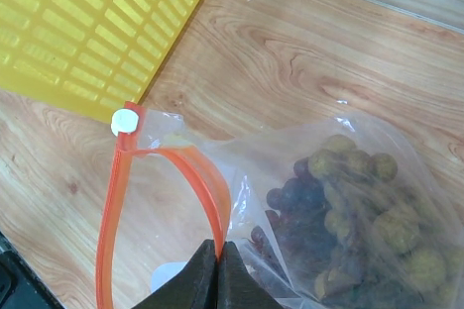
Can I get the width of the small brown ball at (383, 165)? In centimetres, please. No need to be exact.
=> roughly 2 centimetres
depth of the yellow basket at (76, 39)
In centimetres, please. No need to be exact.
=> 34 centimetres from the camera.
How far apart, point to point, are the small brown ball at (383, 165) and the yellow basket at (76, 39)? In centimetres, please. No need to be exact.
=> Close to 29 centimetres.
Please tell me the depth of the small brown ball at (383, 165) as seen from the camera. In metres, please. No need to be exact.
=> About 0.32 metres.
